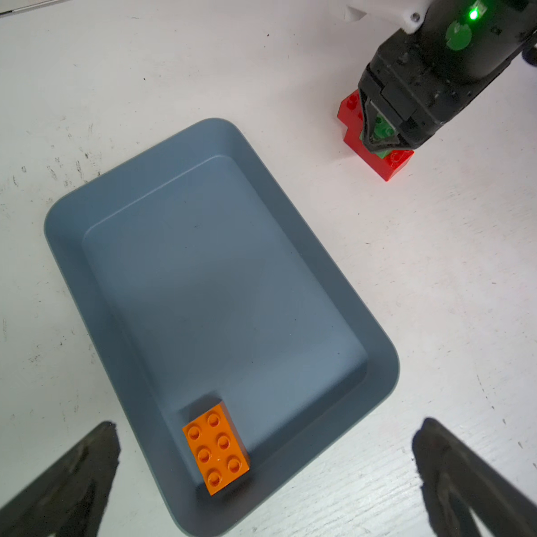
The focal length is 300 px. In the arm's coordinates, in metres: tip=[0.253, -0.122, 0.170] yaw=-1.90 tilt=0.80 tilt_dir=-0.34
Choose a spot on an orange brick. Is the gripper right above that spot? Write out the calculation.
Orange brick: at (215, 449)
Where the gripper would land: (268, 397)
Offset right in the image ≈ -0.039 m
Offset up in the image ≈ -0.031 m
Image right, in the arm's axes = (cos(yaw), sin(yaw)) = (cos(-1.90), sin(-1.90)) = (-0.323, -0.946)
Image up, in the arm's axes = (-sin(yaw), cos(yaw)) = (0.946, -0.323)
Move = offset right × image right + offset up × image up = -0.039 × (-0.323, -0.946) + (-0.031) × (0.946, -0.323) = (-0.017, 0.047) m
New position = tip + move = (0.253, -0.122) + (-0.017, 0.047) = (0.236, -0.075) m
Distance to move = √((-0.017)² + 0.047²) = 0.050 m
Lined up (within 0.02 m)? 0.050 ≥ 0.02, so no
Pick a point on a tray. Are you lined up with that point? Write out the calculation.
Tray: at (381, 358)
Where the gripper would land: (268, 397)
Offset right in the image ≈ 0.093 m
Offset up in the image ≈ 0.029 m
Image right, in the arm's axes = (cos(yaw), sin(yaw)) = (cos(-1.90), sin(-1.90)) = (-0.323, -0.946)
Image up, in the arm's axes = (-sin(yaw), cos(yaw)) = (0.946, -0.323)
Move = offset right × image right + offset up × image up = 0.093 × (-0.323, -0.946) + 0.029 × (0.946, -0.323) = (-0.003, -0.097) m
New position = tip + move = (0.253, -0.122) + (-0.003, -0.097) = (0.250, -0.219) m
Distance to move = √((-0.003)² + (-0.097)²) = 0.097 m
Lined up (within 0.02 m)? 0.097 ≥ 0.02, so no
